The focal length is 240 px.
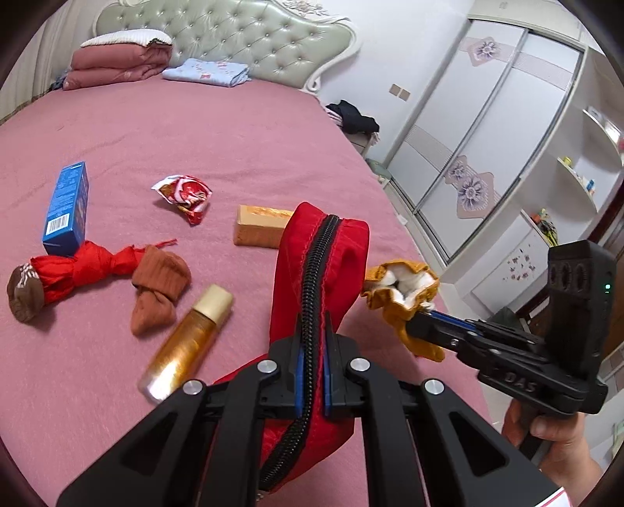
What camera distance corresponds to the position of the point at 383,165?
81.35 inches

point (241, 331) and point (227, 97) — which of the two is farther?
point (227, 97)

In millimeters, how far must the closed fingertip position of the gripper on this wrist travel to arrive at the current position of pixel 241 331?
111

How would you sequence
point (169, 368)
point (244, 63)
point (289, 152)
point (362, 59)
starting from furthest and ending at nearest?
point (362, 59)
point (244, 63)
point (289, 152)
point (169, 368)

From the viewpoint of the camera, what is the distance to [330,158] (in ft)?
2.00

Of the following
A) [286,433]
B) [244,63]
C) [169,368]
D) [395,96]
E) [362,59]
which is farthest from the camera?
[395,96]

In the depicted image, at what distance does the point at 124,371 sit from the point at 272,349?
0.16 metres

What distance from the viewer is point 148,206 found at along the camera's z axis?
0.878 ft

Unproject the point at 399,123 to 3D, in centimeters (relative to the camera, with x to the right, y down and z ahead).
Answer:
(77.4, -122.7, 179.9)

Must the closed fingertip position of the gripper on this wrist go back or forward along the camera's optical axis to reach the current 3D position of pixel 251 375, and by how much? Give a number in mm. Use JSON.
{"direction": "back", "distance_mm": 59}

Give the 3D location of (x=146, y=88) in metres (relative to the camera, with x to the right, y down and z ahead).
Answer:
(-0.725, -0.748, 0.643)

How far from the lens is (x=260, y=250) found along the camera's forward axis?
29.3 centimetres

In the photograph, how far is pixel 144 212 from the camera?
258 millimetres

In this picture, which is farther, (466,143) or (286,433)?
(466,143)

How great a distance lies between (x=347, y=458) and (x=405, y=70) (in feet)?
7.48

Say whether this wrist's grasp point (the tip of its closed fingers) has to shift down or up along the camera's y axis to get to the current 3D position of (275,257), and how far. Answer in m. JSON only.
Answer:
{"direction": "up", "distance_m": 0.038}

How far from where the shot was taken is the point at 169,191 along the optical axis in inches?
10.46

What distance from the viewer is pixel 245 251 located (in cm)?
28.2

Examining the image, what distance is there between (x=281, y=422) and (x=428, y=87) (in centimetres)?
233.8

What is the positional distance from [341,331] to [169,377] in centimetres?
18.1

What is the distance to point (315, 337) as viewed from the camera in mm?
91

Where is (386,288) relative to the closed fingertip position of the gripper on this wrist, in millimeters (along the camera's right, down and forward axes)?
(52, -15, 32)

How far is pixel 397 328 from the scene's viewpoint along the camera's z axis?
16.6 centimetres

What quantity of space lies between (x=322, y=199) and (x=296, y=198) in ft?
0.19

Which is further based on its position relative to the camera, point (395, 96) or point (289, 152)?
point (395, 96)

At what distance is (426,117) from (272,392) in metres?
2.17

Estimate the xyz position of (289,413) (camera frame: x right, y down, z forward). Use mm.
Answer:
(-7, 47, 63)
